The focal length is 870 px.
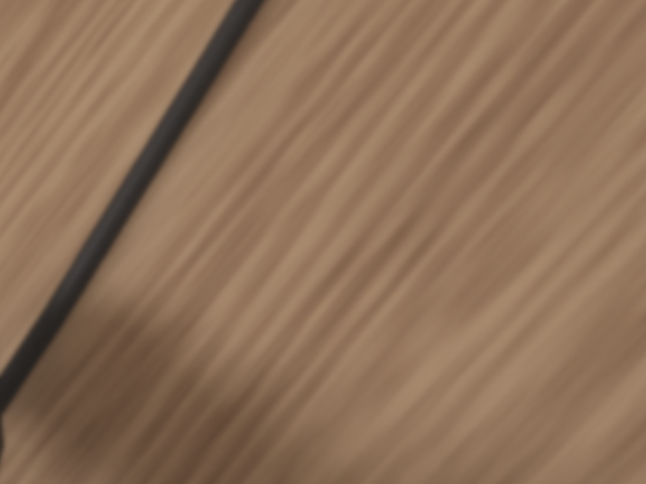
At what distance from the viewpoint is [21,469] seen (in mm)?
129

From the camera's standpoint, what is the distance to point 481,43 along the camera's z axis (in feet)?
0.371

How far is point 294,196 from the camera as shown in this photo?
11.9 cm

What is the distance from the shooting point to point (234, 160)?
4.84 inches
